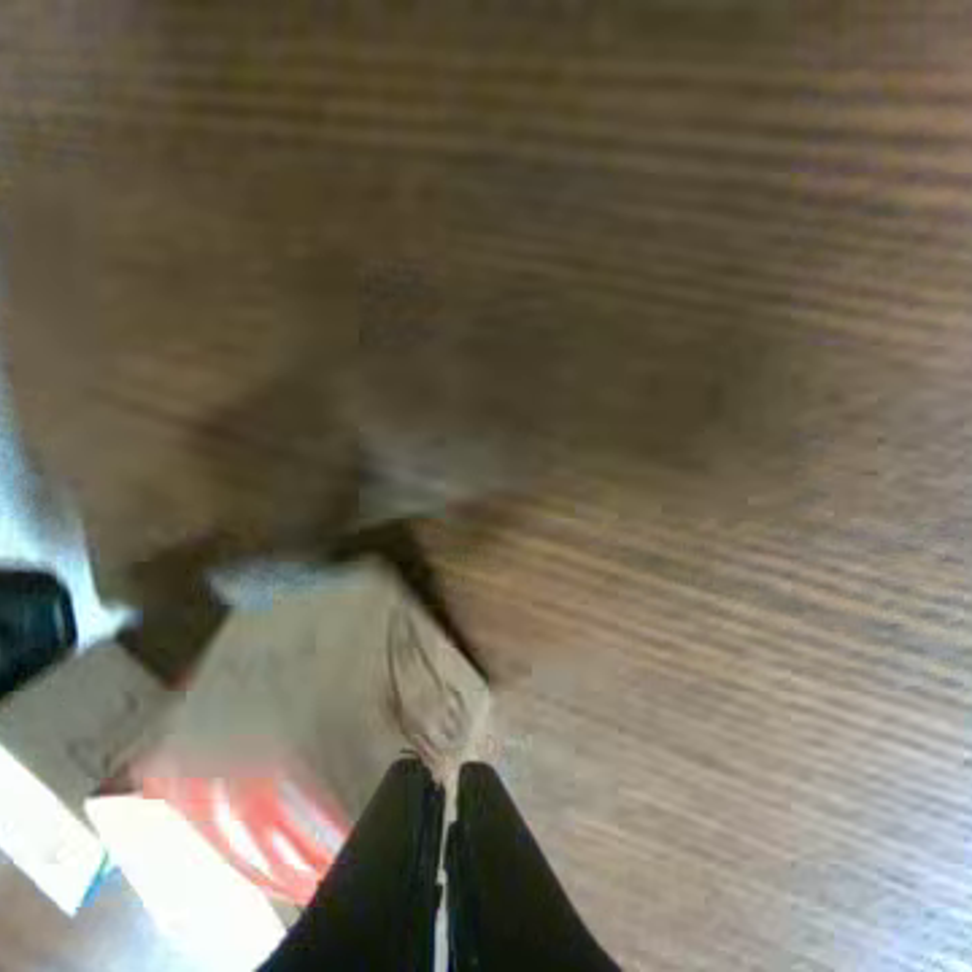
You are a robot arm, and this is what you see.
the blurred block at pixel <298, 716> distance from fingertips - 0.019 m
